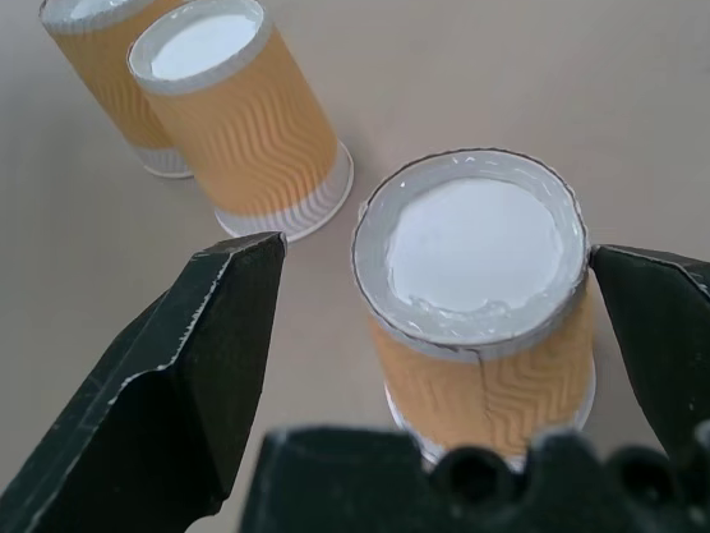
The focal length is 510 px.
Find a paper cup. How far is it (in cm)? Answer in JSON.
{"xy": [222, 82], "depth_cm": 17.9}
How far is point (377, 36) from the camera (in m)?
0.310
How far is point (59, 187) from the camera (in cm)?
28.1
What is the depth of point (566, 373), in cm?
11.9
